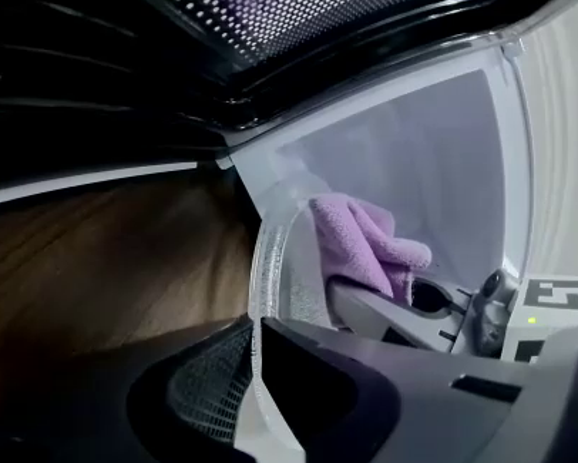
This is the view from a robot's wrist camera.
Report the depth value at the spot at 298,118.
0.129 meters
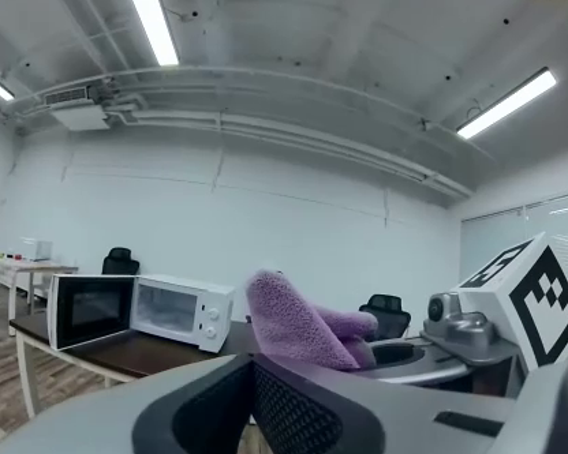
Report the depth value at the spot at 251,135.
2.509 meters
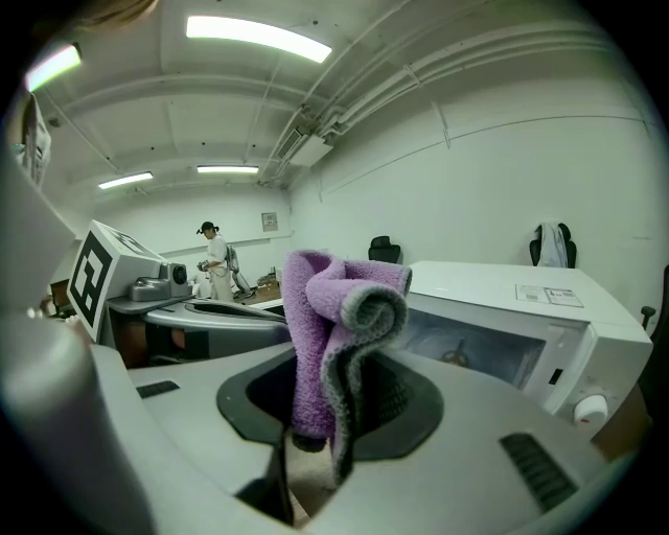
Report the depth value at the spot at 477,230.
1.269 meters
